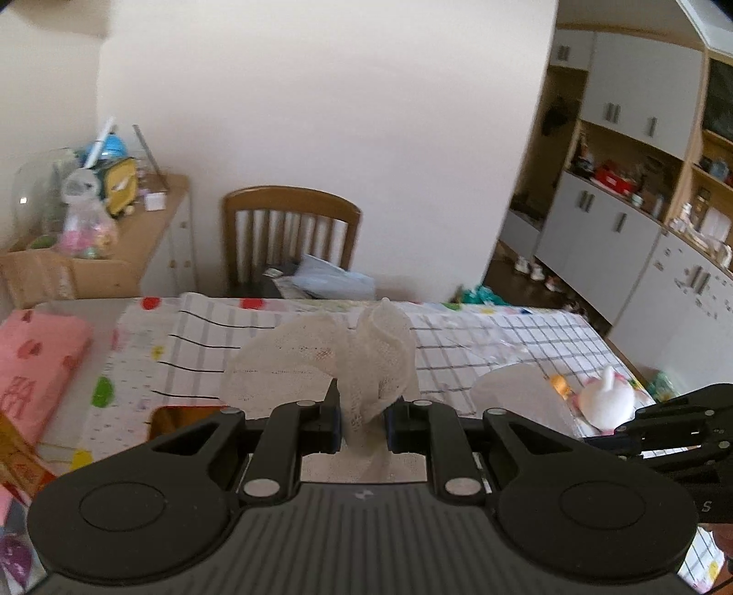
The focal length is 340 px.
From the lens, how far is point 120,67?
0.676 metres

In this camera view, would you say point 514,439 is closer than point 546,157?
Yes

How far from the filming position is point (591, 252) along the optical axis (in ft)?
6.875

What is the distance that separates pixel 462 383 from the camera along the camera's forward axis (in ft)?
1.674

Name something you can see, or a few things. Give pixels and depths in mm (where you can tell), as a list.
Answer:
- brown wooden chair (291, 233): 1151 mm
- small white plush bunny (605, 403): 429 mm
- white gauze cloth (330, 362)
- folded pink blanket (32, 362)
- big table (527, 329): 667 mm
- low cabinet (161, 228): 713 mm

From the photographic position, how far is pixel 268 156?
40.52 inches

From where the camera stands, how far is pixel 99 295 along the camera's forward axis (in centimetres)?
50.2

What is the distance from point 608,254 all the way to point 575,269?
34.1cm

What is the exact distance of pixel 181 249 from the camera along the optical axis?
36.10 inches

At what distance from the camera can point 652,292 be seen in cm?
160.8

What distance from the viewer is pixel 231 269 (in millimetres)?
1158

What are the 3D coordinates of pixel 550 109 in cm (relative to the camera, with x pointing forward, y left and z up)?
(247.8, -175.8, 183.1)

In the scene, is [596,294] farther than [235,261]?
Yes

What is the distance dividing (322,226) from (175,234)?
1.631 ft

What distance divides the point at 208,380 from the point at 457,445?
42.5 cm

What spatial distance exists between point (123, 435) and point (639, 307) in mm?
2530

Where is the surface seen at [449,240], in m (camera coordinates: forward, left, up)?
(1.422, -0.370, 0.276)

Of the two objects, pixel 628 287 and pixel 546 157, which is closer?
pixel 628 287
